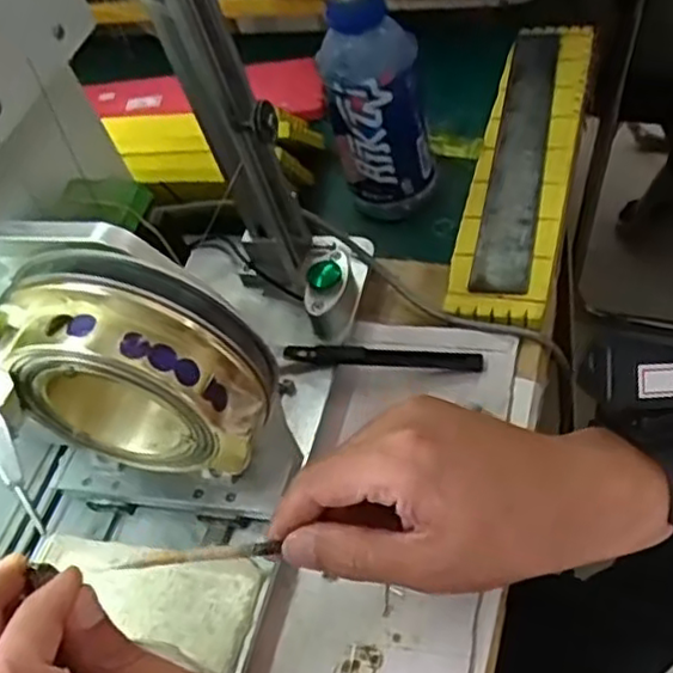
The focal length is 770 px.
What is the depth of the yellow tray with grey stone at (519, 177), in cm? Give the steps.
Opposite edges: (550, 28), (492, 322)
True size ≈ 23.7 cm
Apparent size = √((550 - 492)² + (322 - 28)²) = 300 px
Depth = focal length × true size / apparent size = 770 × 23.7 / 300 = 60.8 cm
